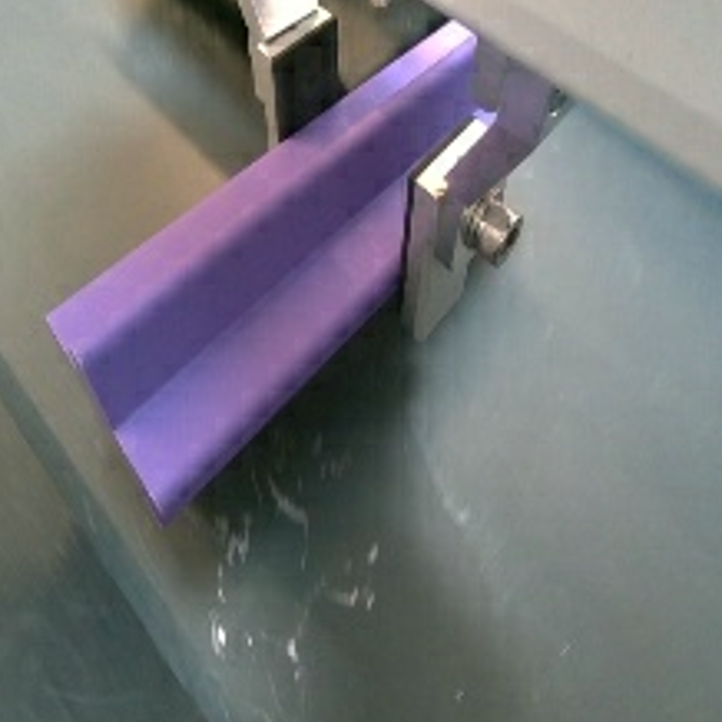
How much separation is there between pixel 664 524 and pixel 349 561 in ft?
0.287

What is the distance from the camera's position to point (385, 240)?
14.8cm

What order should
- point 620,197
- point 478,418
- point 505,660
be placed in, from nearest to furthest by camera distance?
1. point 505,660
2. point 478,418
3. point 620,197

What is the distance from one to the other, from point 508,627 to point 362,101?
117 mm

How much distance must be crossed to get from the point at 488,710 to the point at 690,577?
0.206ft

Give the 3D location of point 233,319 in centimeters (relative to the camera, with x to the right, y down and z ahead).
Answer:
(-3.3, -0.8, 13.2)

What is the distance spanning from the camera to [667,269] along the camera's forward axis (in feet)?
0.616

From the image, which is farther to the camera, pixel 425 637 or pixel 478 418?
pixel 478 418

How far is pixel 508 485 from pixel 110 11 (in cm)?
22.5

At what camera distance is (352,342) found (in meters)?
0.162

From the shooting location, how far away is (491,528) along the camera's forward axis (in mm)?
141

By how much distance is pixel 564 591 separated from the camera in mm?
136

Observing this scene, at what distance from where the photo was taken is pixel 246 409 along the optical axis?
0.398 ft

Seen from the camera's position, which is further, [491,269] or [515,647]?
[491,269]

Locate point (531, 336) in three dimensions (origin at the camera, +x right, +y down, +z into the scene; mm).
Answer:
(55, -6, 170)

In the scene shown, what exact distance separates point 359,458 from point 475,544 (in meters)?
0.035

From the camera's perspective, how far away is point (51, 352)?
0.150 metres

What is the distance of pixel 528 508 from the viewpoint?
145 mm

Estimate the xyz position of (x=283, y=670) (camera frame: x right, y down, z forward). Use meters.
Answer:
(-0.018, 0.054, 0.121)

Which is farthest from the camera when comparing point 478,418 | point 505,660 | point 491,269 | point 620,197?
point 620,197

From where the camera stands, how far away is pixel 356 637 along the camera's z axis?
126 millimetres

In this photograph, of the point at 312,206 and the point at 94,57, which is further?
the point at 94,57

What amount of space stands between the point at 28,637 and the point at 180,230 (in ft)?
0.235
